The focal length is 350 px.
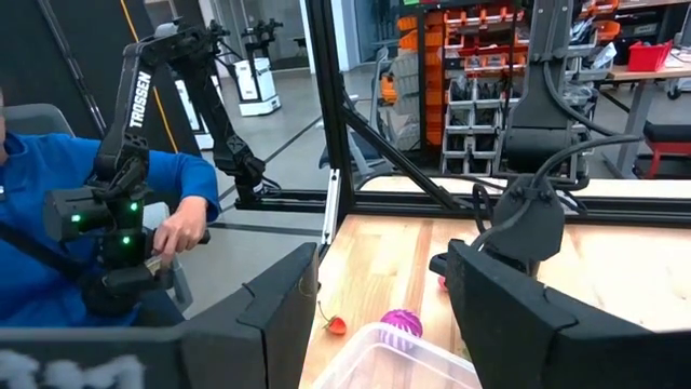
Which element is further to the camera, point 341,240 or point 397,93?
point 397,93

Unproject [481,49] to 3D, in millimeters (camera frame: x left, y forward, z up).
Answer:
(-804, 2078, 878)

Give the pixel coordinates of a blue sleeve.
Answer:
[162,184]

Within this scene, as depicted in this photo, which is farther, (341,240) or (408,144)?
(408,144)

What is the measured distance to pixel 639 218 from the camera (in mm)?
589

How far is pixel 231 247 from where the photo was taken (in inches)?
84.88

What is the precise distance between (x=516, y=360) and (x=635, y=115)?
8.927ft

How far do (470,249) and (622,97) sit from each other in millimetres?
4408

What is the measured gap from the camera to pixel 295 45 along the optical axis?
202.47 inches

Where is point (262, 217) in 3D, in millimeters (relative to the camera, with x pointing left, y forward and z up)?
(587, 2452, -152)

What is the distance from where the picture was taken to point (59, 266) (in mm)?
494

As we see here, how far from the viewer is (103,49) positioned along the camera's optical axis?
1889 mm

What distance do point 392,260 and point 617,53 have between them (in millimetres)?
2046

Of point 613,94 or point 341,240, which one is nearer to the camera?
point 341,240

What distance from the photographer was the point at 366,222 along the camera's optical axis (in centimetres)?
71.3

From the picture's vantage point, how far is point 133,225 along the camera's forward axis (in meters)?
0.46

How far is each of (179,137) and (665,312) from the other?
251.0 centimetres

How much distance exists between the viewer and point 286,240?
215.7 cm
